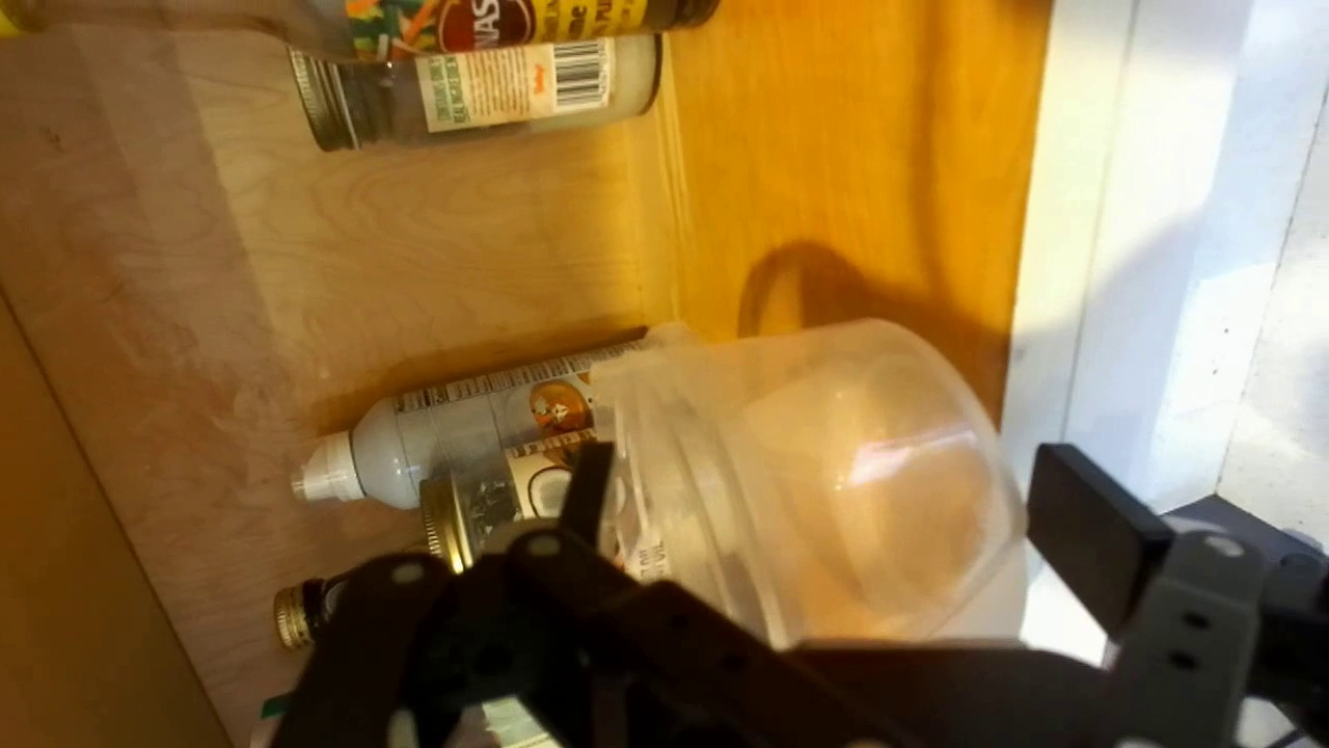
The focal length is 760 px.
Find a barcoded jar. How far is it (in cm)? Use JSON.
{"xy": [578, 84], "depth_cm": 30.4}
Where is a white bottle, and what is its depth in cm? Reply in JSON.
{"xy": [450, 427], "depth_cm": 36.0}
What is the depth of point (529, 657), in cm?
11.6
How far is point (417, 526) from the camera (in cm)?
44.0
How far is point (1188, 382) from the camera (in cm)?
65.9
